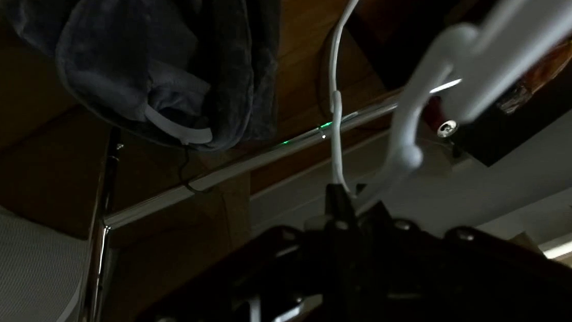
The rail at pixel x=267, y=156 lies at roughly 45.1 cm from the camera.
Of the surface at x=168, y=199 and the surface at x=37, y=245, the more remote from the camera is the surface at x=37, y=245.
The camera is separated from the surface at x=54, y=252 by 106.7 cm.
